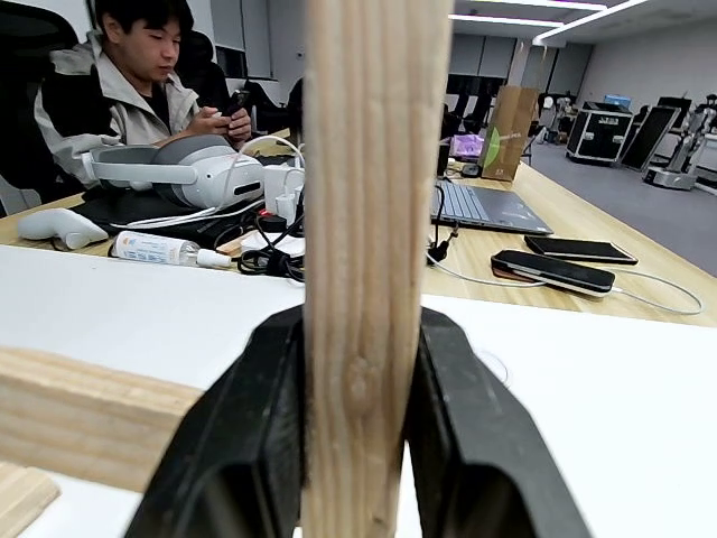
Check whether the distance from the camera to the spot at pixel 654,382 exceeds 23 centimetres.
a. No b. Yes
b
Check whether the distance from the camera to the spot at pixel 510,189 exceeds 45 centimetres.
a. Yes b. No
a
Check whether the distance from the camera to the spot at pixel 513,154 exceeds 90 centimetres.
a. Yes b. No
a
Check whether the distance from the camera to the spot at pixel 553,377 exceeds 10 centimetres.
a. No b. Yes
b
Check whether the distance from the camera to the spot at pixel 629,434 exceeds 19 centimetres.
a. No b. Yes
b
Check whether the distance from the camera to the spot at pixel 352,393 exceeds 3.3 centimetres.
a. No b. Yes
b
